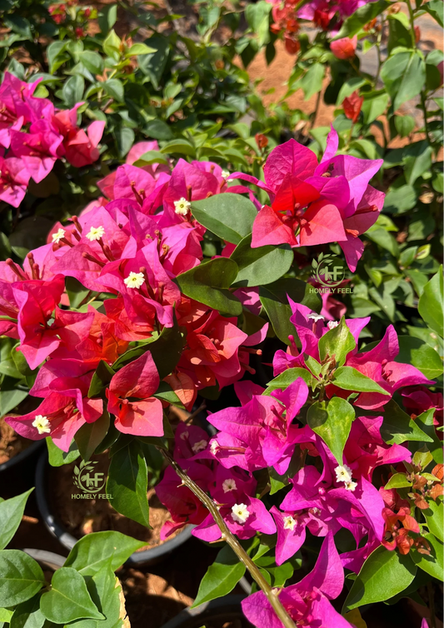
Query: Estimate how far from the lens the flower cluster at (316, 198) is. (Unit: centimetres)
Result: 44.3
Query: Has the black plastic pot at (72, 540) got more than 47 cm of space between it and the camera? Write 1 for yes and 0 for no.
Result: 1
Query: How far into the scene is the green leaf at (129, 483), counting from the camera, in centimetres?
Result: 43.7
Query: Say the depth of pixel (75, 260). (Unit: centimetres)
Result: 45.2
